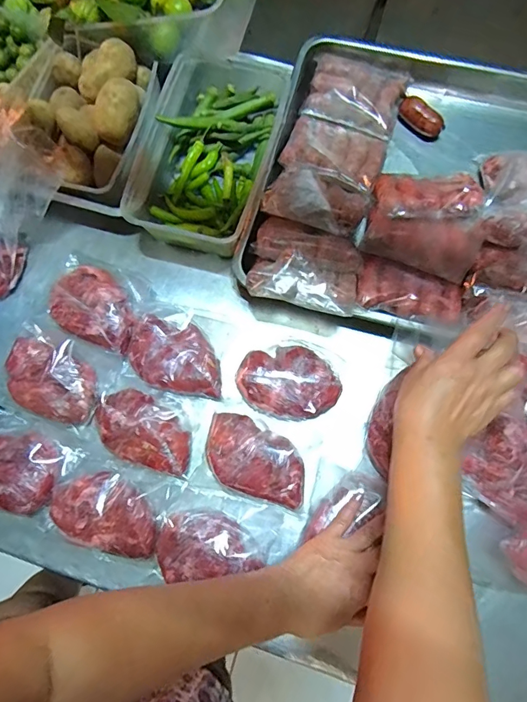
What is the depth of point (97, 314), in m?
0.57
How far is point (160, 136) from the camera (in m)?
0.55
